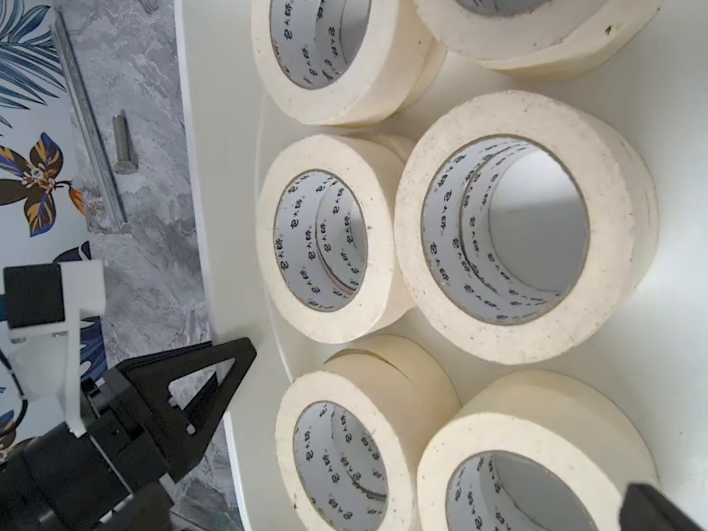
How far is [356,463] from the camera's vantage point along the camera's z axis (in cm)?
33.8

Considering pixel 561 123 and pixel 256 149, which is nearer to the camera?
pixel 561 123

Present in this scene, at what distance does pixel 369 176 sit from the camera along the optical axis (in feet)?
0.838

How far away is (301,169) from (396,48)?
3.41 inches

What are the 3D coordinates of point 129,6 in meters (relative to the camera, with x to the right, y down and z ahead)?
(-0.244, -0.268, 0.534)

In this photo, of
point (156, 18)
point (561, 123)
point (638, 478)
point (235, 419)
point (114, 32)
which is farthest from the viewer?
point (114, 32)

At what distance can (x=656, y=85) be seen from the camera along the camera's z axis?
212 millimetres

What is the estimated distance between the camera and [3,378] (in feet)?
2.301

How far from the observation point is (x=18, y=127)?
71.2 cm

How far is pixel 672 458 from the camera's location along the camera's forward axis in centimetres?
22.8

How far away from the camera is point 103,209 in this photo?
621mm

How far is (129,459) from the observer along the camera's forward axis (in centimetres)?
28.7

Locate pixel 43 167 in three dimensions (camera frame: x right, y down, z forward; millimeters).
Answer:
(-450, -135, 730)

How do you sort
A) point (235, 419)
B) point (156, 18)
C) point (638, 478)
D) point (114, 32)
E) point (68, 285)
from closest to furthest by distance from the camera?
point (638, 478)
point (68, 285)
point (235, 419)
point (156, 18)
point (114, 32)

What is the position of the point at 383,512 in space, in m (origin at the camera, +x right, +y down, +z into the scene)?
(0.019, 0.136, 0.278)

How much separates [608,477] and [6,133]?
82.7 centimetres

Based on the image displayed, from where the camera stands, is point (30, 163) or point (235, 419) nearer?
point (235, 419)

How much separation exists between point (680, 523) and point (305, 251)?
268 millimetres

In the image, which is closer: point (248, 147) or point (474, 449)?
point (474, 449)

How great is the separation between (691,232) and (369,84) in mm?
181

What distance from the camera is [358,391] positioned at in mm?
283

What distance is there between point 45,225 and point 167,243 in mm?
322

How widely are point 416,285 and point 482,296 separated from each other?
1.42 inches
